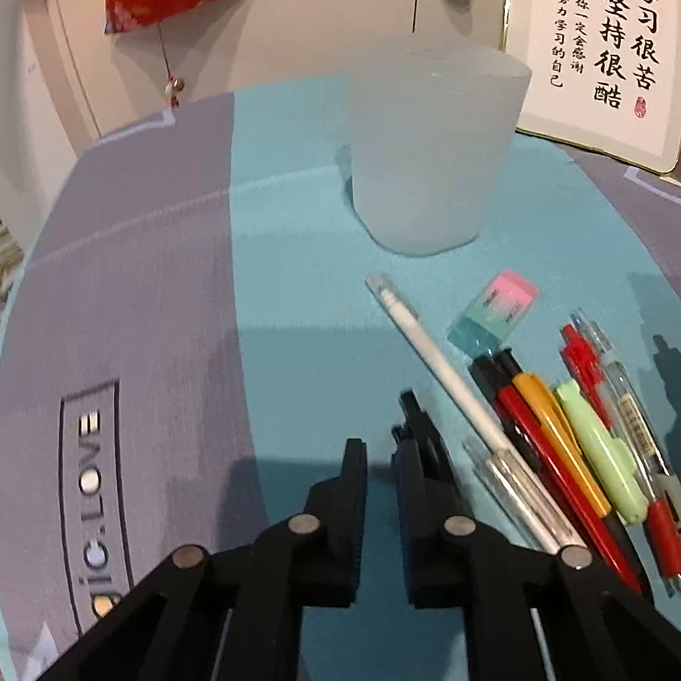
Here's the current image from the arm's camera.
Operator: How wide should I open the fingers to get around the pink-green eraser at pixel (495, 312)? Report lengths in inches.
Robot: approx. 0.9 in
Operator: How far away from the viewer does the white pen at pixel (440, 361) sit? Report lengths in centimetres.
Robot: approx. 15.1 cm
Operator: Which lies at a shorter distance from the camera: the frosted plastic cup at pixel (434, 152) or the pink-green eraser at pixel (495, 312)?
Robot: the frosted plastic cup
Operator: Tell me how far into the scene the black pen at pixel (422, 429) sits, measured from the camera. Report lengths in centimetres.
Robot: approx. 13.7 cm
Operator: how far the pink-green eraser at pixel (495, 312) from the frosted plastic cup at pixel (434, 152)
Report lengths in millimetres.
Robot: approx. 71 mm
